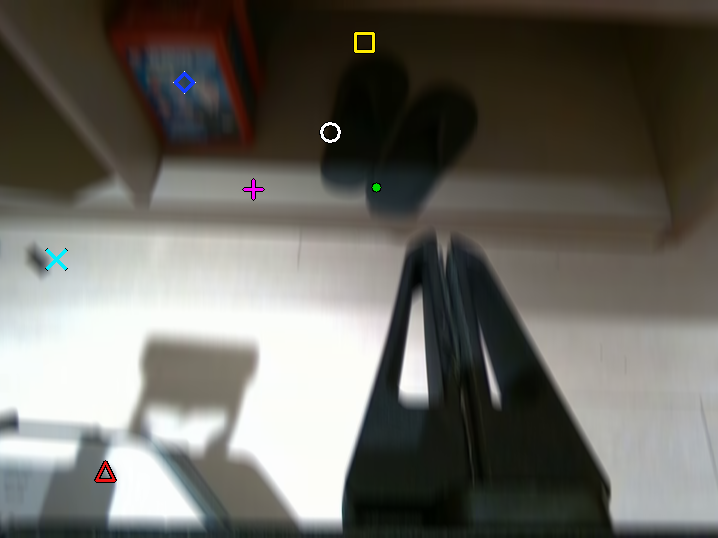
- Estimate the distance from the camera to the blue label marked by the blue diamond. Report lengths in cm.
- 67.1 centimetres.
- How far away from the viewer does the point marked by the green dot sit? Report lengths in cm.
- It's roughly 72.0 centimetres from the lens.
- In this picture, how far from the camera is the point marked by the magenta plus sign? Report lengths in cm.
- Approximately 74.6 centimetres.
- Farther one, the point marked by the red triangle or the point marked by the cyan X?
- The point marked by the cyan X is further.
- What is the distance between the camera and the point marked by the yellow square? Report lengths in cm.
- I'd say 85.9 centimetres.
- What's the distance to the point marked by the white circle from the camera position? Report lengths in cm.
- It's about 77.7 centimetres away.
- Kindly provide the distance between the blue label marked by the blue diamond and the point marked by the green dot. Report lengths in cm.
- It's about 29.4 centimetres.
